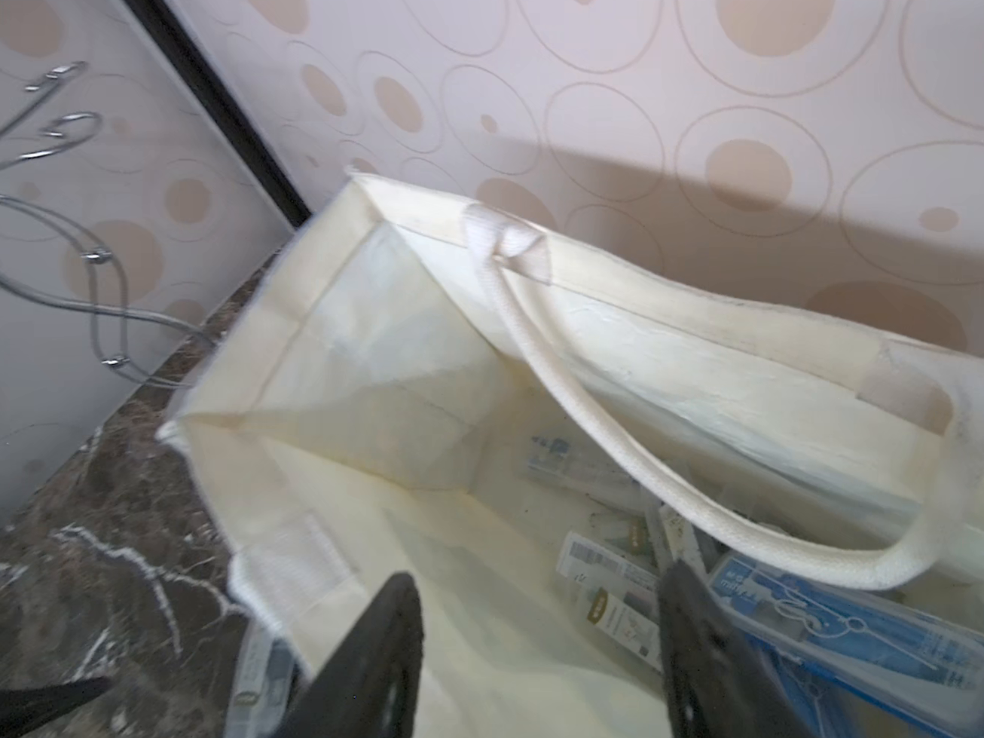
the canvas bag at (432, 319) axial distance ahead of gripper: 0.234 m
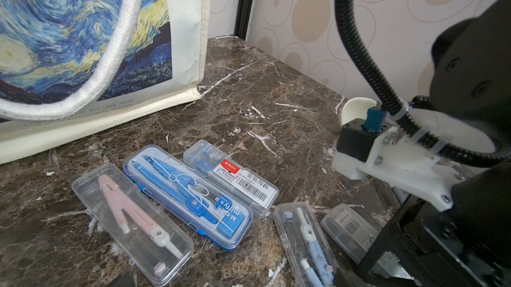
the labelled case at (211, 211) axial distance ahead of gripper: 0.106 m
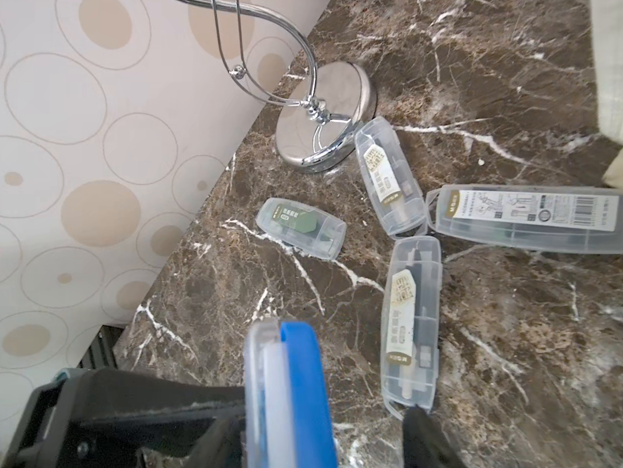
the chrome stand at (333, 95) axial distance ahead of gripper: 0.384 m
